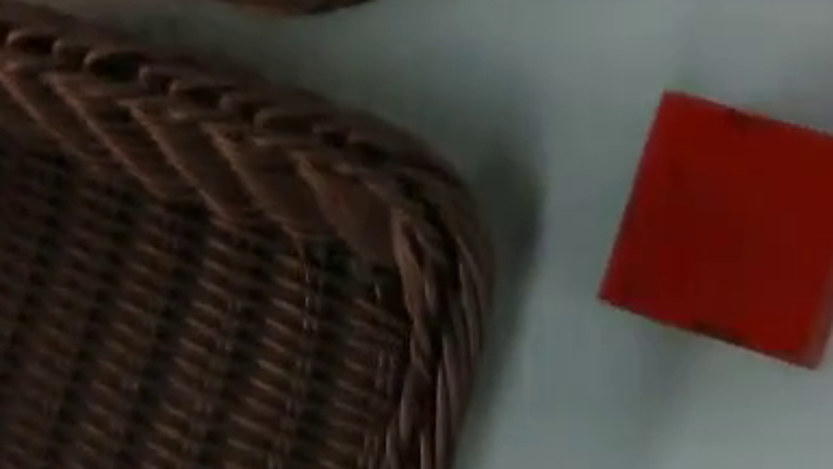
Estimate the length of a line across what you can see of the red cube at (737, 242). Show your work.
Physical span ≈ 4.9 cm
Opposite edges: (709, 334), (776, 121)
Span in pixels = √((776 - 709)² + (334 - 121)²) = 223 px
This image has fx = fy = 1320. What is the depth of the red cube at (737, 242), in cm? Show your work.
Distance from the camera = focal length × physical span / span in pixels = 1320 × 4.9 / 223 = 29.0 cm
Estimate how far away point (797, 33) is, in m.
0.341
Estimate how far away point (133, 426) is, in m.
0.371
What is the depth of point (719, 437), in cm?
34.2
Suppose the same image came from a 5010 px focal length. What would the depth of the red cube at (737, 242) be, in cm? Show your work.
Distance from the camera = focal length × physical span / span in pixels = 5010 × 4.9 / 223 = 110.1 cm
